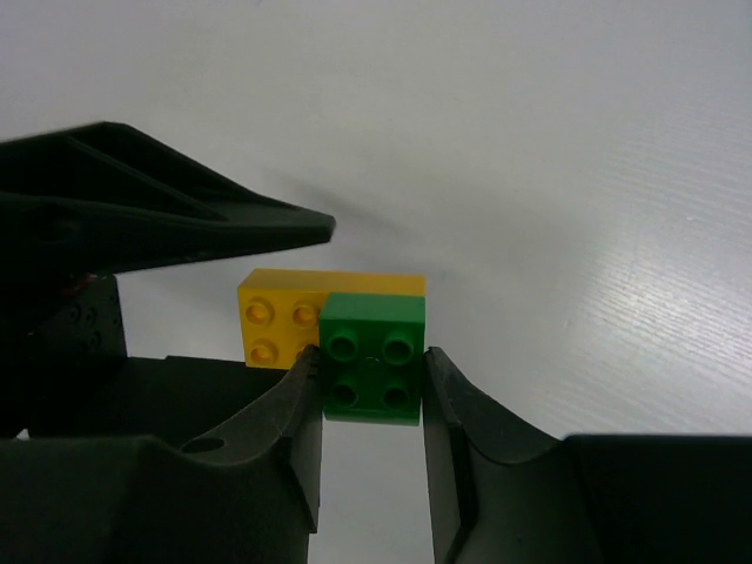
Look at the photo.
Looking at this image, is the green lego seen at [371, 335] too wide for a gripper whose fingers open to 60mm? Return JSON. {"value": false}
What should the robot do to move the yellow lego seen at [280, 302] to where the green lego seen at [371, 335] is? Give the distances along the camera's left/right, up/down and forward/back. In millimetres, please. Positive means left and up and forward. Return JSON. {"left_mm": -29, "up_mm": -9, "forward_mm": -16}
